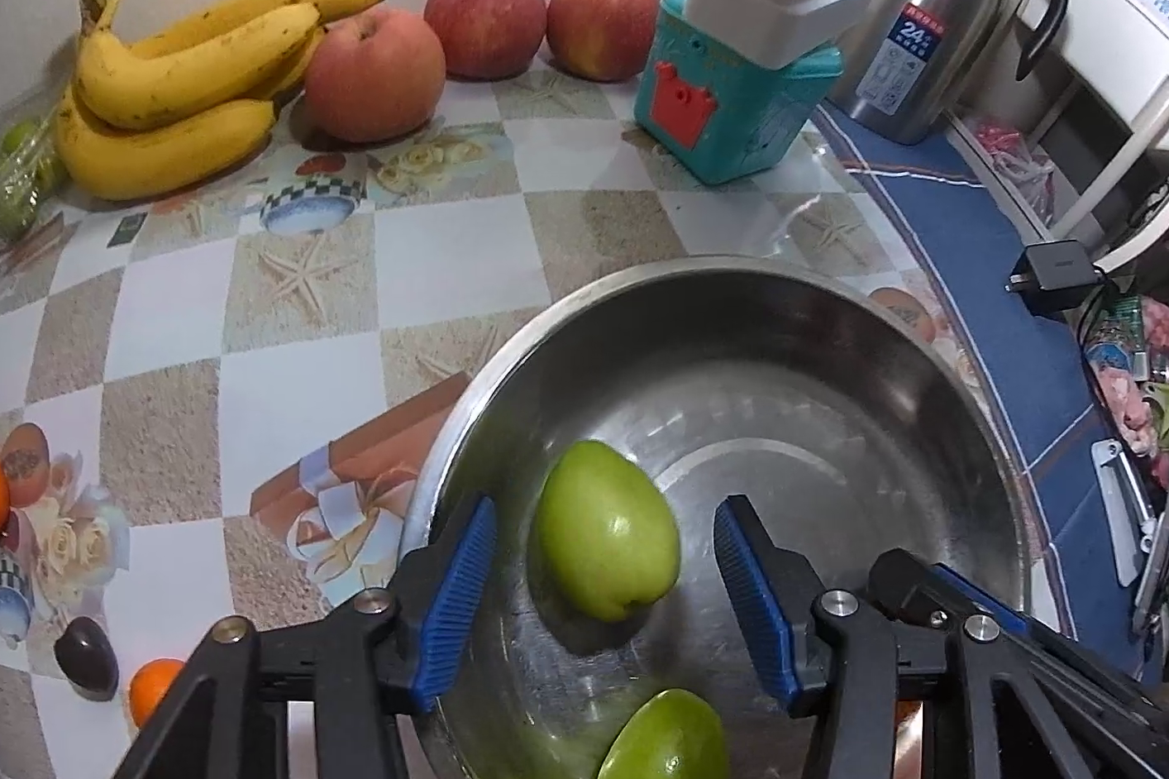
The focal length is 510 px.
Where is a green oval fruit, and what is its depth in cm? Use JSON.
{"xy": [607, 532], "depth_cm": 12.7}
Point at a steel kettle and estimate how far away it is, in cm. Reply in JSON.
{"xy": [910, 13], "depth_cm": 25.1}
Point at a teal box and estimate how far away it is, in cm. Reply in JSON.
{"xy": [726, 113], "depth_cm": 21.0}
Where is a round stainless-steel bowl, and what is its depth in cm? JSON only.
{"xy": [731, 375], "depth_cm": 19.3}
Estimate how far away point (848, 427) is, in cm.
19.5
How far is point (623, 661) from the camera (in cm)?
14.0
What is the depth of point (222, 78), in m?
0.163
